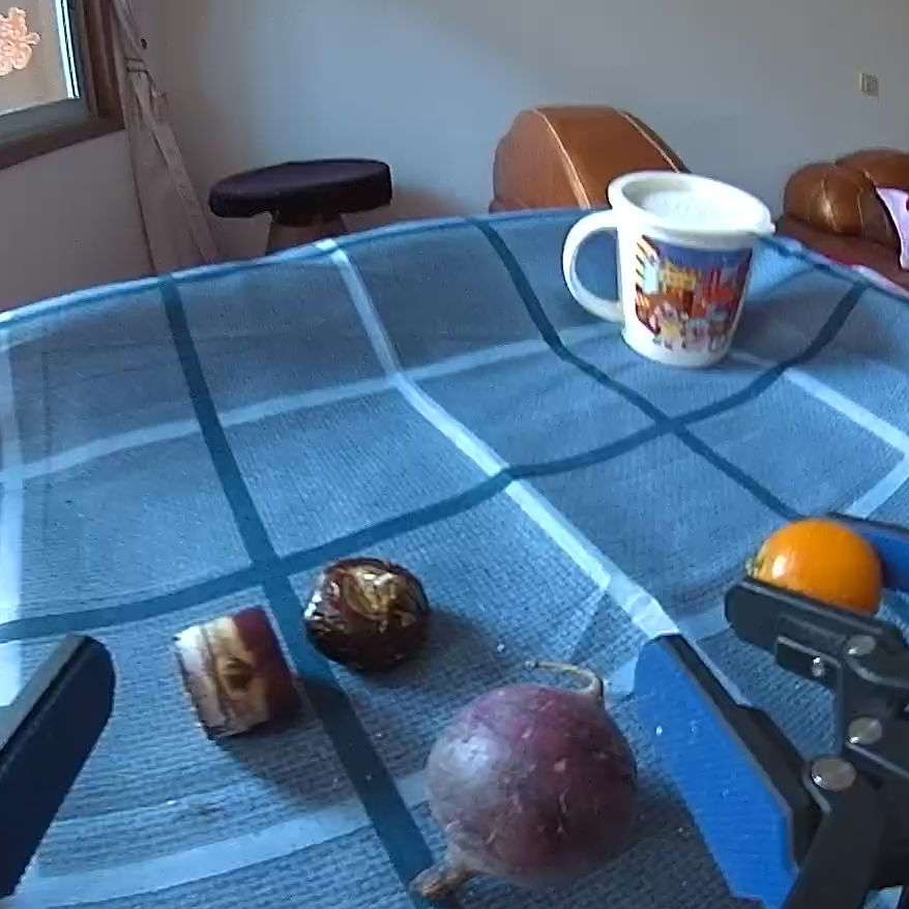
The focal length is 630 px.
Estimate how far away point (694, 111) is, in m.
1.915
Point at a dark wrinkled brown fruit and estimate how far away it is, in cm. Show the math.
Pixel: (369, 608)
Edge pixels: (313, 590), (425, 638)
Apparent span = √((425 - 313)² + (638 - 590)²) = 122 px
Physical span ≈ 3.8 cm
Depth = focal length × physical span / apparent span = 630 × 3.8 / 122 = 19.6 cm
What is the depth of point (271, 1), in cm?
189.0
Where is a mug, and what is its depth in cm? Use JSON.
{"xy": [685, 234], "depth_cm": 28.7}
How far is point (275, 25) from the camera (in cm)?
194.5
